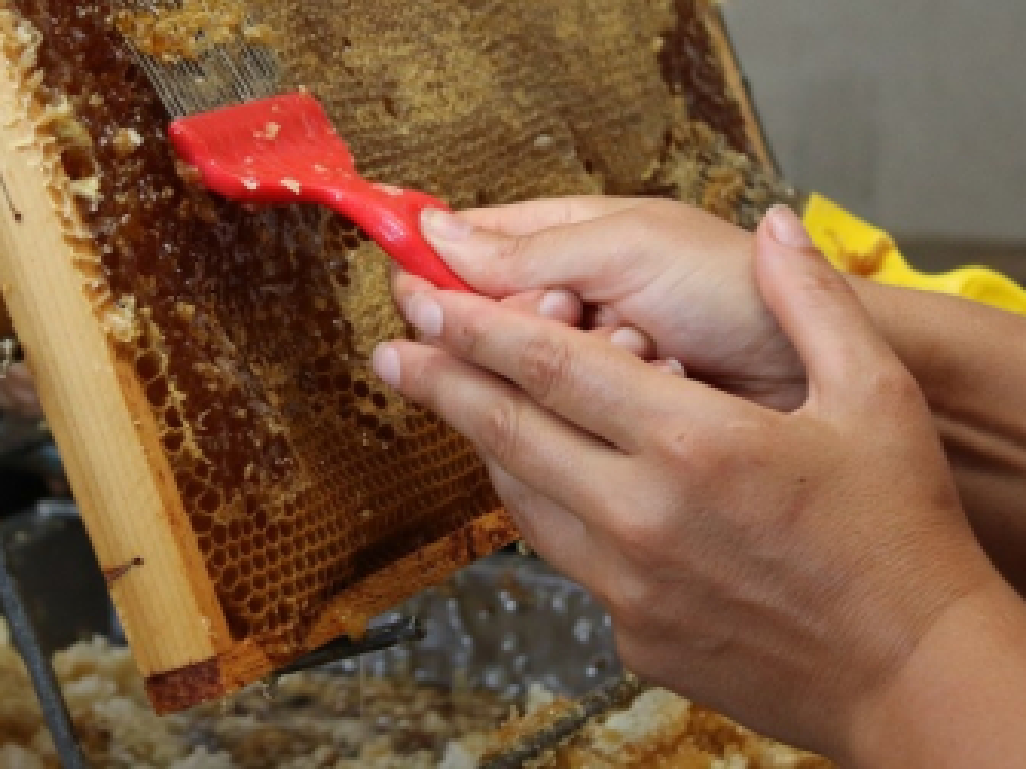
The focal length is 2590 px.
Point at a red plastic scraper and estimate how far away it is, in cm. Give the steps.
Location: (306, 175)
Edges: (184, 117), (468, 288)
Size in the image = √((468 - 184)² + (288 - 117)²) = 332 px
Physical size ≈ 7.6 cm
Depth = focal length · physical size / size in the image = 2590 · 7.6 / 332 = 59.3 cm
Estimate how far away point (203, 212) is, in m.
0.594
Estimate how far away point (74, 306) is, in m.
0.568
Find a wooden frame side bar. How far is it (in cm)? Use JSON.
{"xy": [16, 193], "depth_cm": 57.0}
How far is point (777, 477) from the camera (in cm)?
49.9
